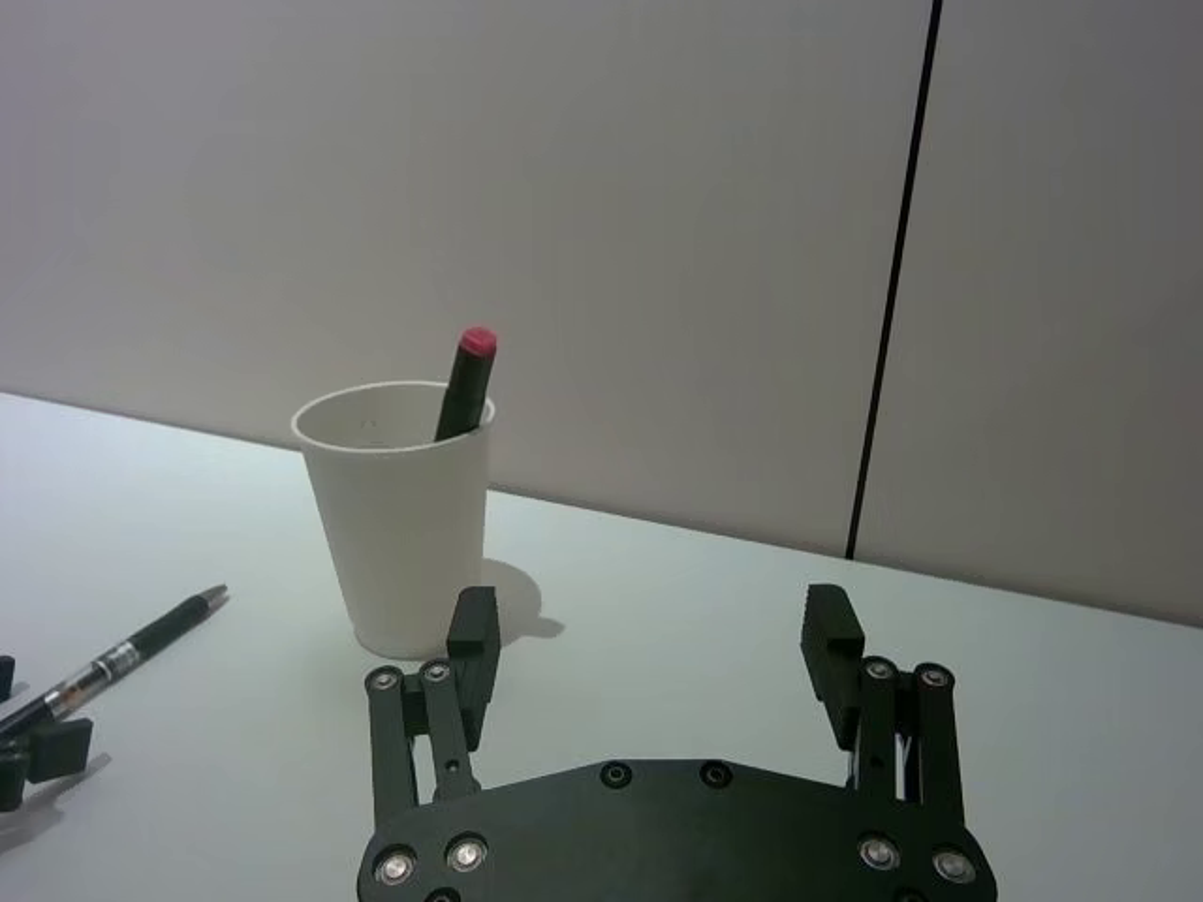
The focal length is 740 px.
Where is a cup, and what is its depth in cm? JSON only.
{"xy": [399, 493], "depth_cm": 29.5}
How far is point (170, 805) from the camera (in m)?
0.270
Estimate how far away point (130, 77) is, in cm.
49.5
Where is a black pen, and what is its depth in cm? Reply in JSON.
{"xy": [81, 686], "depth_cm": 31.4}
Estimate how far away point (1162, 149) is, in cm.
31.2
